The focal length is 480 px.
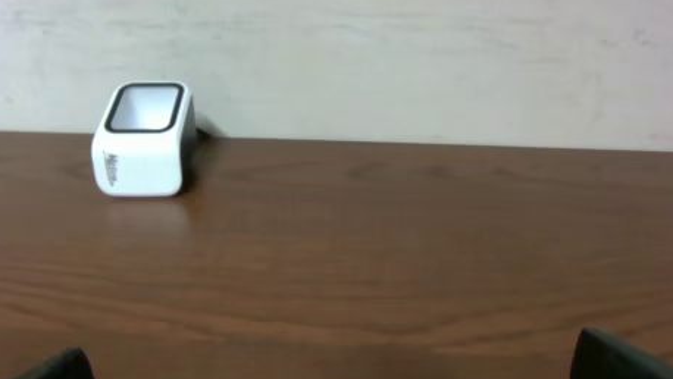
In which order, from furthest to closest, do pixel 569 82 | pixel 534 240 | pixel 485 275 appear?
1. pixel 569 82
2. pixel 534 240
3. pixel 485 275

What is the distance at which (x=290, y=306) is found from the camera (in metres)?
0.346

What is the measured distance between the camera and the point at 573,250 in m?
0.417

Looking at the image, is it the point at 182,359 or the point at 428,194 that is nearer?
the point at 182,359

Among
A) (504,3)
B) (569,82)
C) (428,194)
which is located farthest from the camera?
(569,82)

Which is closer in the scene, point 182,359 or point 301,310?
point 182,359

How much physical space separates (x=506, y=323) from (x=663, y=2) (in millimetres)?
419

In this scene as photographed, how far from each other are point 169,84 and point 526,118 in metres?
0.421

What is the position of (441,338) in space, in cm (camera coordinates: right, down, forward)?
(7.1, 10.1, 32.2)

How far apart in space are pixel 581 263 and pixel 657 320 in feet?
0.233

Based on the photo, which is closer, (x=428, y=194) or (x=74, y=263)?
(x=74, y=263)

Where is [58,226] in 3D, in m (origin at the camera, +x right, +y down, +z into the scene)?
(-0.258, 0.035, 0.430)

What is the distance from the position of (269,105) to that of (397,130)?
16.3 centimetres

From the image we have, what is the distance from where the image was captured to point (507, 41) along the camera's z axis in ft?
1.806

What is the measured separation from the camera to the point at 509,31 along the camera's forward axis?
544mm

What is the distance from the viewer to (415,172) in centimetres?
54.0

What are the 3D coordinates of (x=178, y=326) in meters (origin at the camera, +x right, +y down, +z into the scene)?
(-0.111, 0.096, 0.326)

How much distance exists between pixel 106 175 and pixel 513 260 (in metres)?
0.389

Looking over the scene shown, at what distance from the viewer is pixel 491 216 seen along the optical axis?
0.460 meters

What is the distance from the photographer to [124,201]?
473 millimetres

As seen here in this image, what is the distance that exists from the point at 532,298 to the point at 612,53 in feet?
1.132

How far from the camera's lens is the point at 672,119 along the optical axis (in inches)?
23.00

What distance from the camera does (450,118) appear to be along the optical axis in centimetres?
59.5
